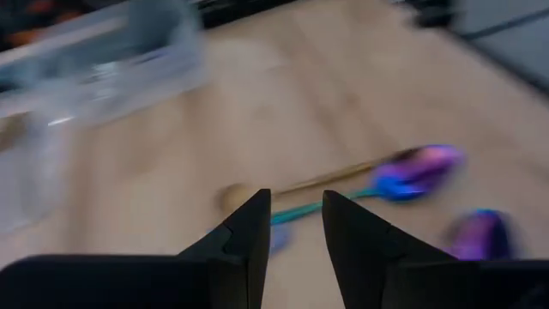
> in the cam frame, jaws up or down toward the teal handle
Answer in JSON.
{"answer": "down"}
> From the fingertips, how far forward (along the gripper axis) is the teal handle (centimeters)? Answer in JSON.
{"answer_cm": 10.4}
